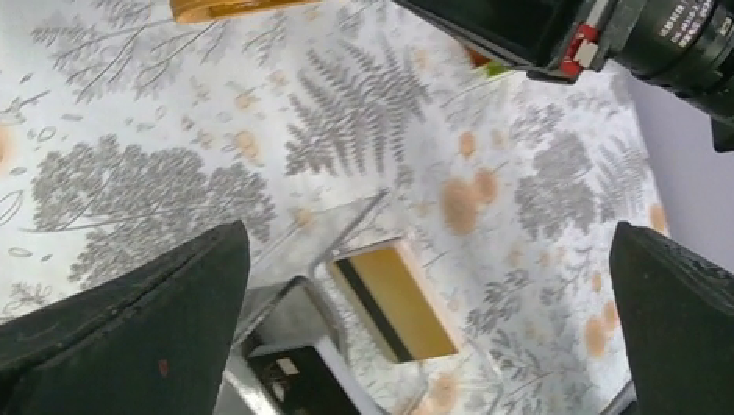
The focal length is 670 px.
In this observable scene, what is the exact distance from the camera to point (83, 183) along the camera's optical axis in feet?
1.13

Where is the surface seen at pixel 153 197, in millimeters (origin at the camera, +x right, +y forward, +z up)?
(-111, 368, 6)

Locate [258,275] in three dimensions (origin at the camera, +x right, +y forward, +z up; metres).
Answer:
(-0.062, 0.403, -0.039)

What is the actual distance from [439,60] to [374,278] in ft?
0.70

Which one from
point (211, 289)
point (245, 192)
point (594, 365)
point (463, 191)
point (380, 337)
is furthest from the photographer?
point (594, 365)

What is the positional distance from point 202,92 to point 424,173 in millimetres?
186

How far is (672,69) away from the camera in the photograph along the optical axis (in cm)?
26.1

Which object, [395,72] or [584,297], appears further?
[584,297]

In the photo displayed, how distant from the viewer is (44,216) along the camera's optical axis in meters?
0.33

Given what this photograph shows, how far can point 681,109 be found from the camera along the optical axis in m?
0.76

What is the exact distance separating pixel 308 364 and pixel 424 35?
292mm

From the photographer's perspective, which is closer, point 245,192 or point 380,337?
point 245,192

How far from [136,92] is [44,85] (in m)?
0.04

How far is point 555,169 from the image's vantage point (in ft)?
2.10

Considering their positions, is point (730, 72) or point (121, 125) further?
point (121, 125)

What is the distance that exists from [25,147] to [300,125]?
0.533 ft

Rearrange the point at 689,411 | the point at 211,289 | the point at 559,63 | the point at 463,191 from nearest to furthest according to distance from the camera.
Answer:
the point at 689,411
the point at 211,289
the point at 559,63
the point at 463,191

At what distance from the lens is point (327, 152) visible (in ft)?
1.48

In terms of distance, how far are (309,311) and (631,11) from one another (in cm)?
21.4

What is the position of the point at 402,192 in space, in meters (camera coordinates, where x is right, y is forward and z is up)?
(0.027, 0.494, 0.011)

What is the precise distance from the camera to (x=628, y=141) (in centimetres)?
76.0

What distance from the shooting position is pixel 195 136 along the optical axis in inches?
15.35

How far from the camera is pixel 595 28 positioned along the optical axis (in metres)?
0.24
